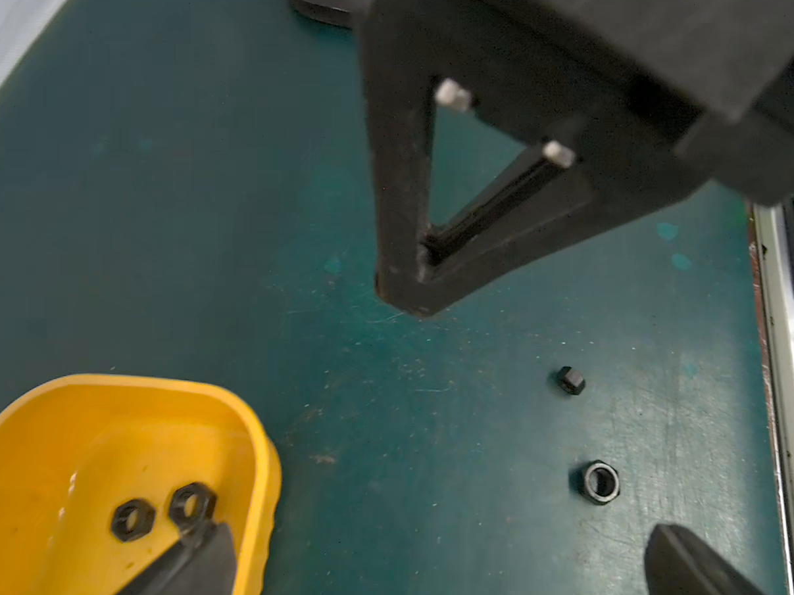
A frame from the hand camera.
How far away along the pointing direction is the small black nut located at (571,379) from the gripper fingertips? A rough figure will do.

Only counting the approach direction, the small black nut located at (571,379) is forward of the fingertip plane by 19cm.

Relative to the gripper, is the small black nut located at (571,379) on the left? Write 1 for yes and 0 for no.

0

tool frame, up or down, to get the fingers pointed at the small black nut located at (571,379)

In the gripper's own frame, the vertical direction toward the small black nut located at (571,379) is down.

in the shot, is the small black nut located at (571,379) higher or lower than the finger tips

The small black nut located at (571,379) is higher in the shot.

